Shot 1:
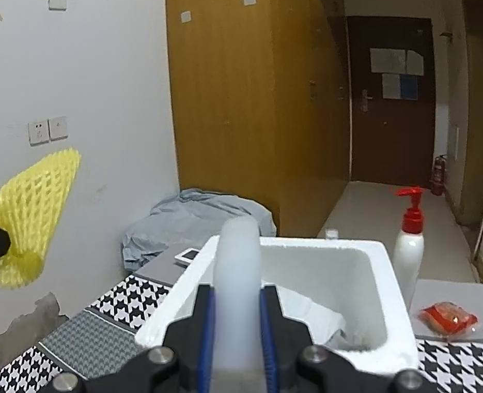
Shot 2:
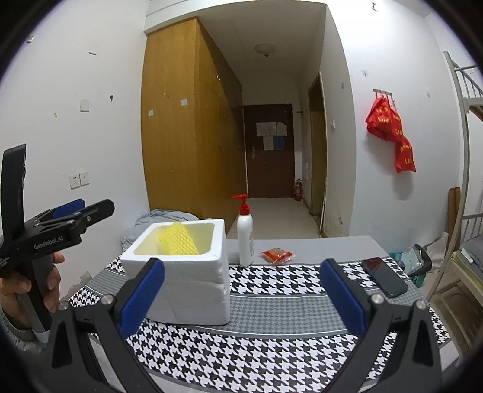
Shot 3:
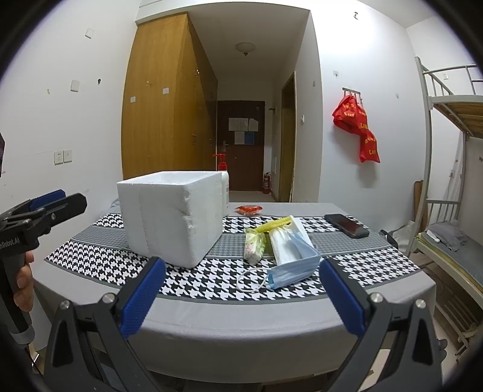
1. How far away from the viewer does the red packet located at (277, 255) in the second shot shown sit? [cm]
That's 50.8 centimetres.
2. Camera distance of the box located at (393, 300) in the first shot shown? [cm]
It's roughly 20.3 centimetres from the lens.
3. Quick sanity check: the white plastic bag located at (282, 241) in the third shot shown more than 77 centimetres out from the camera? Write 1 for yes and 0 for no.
0
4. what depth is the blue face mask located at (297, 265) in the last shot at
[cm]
Estimated at 28.4 centimetres.
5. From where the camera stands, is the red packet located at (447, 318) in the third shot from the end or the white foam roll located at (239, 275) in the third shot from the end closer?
It looks like the white foam roll is nearer.
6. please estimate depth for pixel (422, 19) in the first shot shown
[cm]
Approximately 282.1 centimetres.
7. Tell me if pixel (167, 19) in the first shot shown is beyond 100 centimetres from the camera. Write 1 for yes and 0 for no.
1
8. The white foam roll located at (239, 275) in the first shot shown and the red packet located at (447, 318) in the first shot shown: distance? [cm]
It comes to 38.7 centimetres.
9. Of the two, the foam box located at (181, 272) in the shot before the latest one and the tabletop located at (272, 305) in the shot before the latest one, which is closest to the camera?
Should be the foam box.
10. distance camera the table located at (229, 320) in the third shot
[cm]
22.0 centimetres from the camera.
